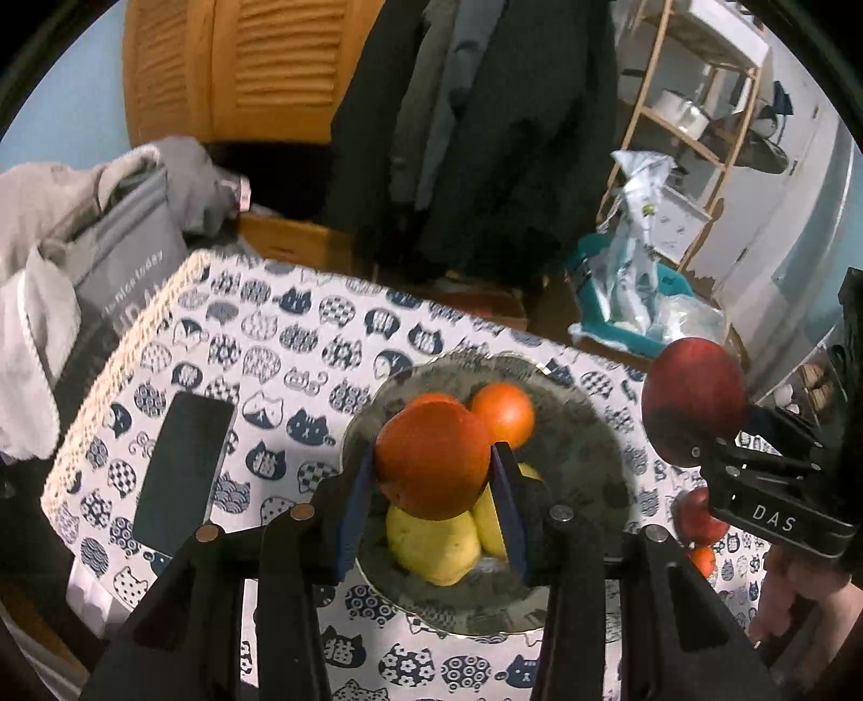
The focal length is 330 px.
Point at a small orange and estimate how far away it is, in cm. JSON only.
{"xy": [501, 405], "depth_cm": 26.7}
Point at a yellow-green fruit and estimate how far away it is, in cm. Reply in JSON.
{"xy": [438, 551], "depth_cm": 19.4}
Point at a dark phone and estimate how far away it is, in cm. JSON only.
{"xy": [190, 444], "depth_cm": 23.9}
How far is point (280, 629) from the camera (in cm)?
4.0
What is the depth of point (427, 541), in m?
0.20
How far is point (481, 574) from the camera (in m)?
0.24
